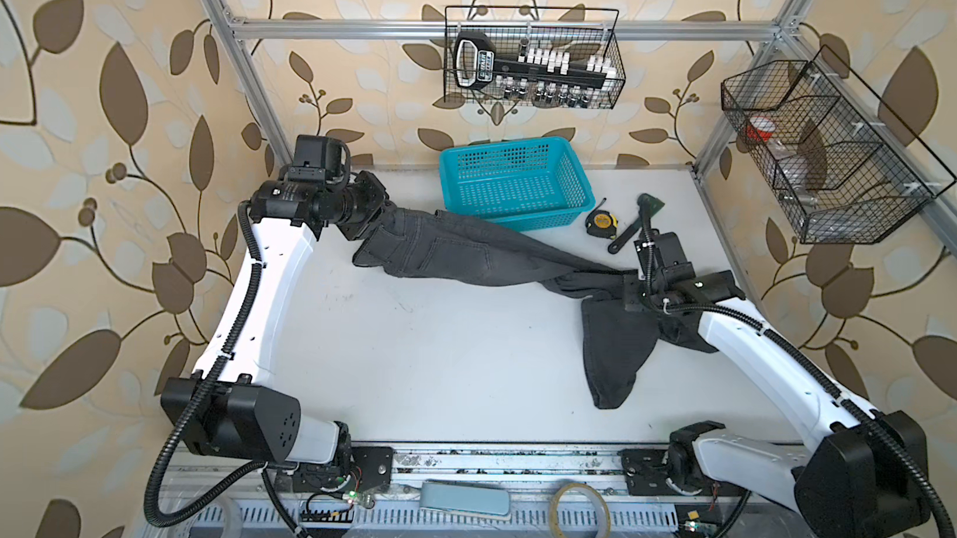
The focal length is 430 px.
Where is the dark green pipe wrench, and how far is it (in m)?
(650, 204), 1.129 m
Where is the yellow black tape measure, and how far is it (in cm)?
(601, 223), 106.6 cm
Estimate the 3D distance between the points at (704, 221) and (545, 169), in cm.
43.3
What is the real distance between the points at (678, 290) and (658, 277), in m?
0.056
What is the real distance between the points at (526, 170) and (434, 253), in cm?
49.8
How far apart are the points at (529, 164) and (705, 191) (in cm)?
52.1
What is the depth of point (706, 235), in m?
1.091
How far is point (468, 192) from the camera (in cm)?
117.9
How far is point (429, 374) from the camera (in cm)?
86.4
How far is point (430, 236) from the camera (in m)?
0.786
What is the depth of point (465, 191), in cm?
118.0
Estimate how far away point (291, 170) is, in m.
0.567
